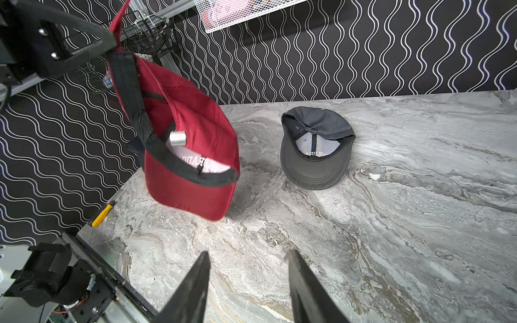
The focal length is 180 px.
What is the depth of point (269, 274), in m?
0.340
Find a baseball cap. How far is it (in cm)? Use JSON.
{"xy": [318, 132], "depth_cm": 52.0}
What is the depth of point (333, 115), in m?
0.511
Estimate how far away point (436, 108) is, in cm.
48.4
